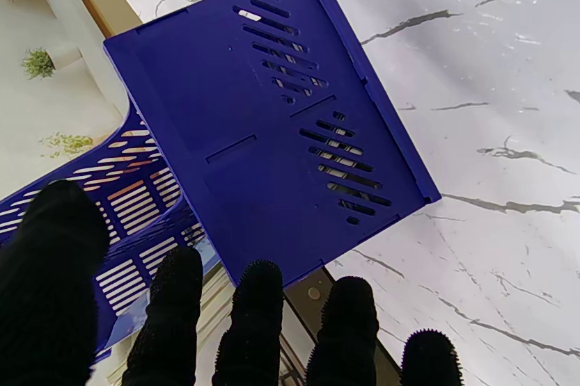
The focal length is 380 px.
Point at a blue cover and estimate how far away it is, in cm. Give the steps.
Location: (256, 92)
Edge pixels: (175, 175), (372, 68)
Apparent size = √((372 - 175)² + (175 - 68)²) = 224 px
Physical size ≈ 12.5 cm
Depth = focal length × physical size / apparent size = 380 × 12.5 / 224 = 21.2 cm
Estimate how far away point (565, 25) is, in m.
0.125
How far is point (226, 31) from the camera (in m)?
0.207
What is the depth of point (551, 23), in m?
0.128
